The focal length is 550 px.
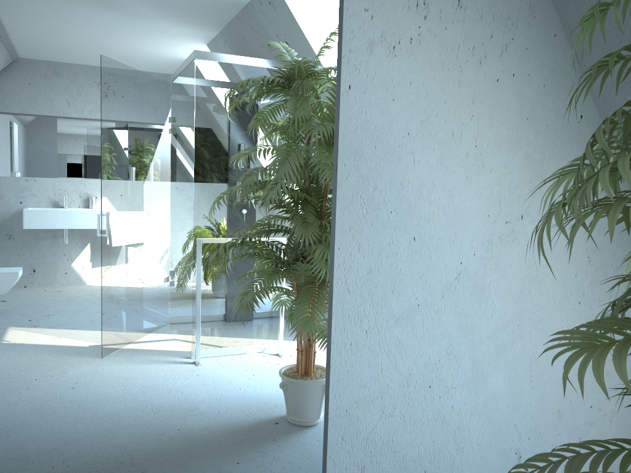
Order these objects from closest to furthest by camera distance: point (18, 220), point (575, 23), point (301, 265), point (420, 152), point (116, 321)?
1. point (18, 220)
2. point (116, 321)
3. point (301, 265)
4. point (420, 152)
5. point (575, 23)

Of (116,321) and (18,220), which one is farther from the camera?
(116,321)

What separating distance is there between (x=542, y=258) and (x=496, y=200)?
32cm

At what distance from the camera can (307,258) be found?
1.67m

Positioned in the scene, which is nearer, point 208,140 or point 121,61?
point 121,61

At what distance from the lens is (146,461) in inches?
60.3

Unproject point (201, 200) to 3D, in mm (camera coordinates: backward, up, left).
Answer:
(-1521, 100, 318)

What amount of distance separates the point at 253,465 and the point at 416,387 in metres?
0.59

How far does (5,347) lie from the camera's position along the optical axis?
1363mm

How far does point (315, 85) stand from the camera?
162 centimetres

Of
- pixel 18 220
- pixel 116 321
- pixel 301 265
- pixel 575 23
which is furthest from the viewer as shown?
pixel 575 23

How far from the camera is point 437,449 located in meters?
1.92

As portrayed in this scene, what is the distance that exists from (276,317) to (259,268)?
161mm

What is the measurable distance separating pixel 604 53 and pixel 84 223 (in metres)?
1.77

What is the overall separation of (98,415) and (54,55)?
94cm

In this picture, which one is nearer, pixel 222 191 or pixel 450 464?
pixel 222 191

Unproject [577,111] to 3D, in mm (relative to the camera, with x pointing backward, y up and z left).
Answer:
(-2024, 465, -971)

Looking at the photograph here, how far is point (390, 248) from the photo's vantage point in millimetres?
1761

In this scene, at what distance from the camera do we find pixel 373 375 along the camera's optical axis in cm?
178

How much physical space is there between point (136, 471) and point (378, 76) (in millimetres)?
1353

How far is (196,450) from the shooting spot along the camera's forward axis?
1.59m

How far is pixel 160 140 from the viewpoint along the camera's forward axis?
1462 millimetres

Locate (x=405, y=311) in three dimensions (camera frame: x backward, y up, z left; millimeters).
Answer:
(-1810, -250, -299)
